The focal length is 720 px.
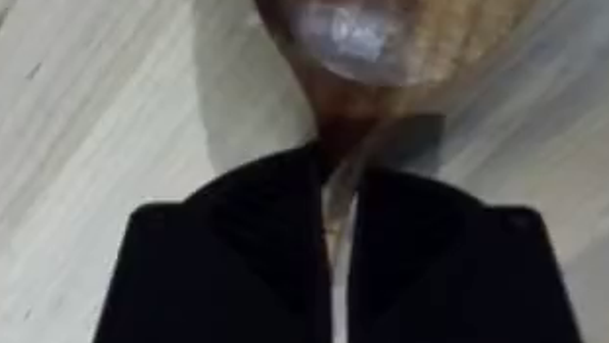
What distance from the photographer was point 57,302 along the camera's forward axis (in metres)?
0.25

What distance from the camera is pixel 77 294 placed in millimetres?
245

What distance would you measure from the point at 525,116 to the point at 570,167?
0.079 ft

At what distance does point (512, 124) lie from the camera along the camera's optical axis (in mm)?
202

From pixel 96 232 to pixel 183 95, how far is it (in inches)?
2.31

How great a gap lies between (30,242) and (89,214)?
0.02m

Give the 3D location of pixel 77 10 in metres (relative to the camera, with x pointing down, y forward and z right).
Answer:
(-0.042, 0.184, -0.058)

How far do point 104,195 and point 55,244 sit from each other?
0.03 m

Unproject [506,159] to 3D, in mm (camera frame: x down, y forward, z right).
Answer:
(-4, 209, 59)

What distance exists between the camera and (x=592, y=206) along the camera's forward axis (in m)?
0.22

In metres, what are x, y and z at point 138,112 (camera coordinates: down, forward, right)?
(-0.017, 0.202, -0.047)

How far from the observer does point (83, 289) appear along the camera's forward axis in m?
0.24

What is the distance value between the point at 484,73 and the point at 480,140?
0.072 feet

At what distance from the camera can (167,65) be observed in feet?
0.63

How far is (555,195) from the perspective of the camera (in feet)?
0.71

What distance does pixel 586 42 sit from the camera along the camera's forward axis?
0.19 metres

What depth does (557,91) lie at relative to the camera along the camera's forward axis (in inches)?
7.68
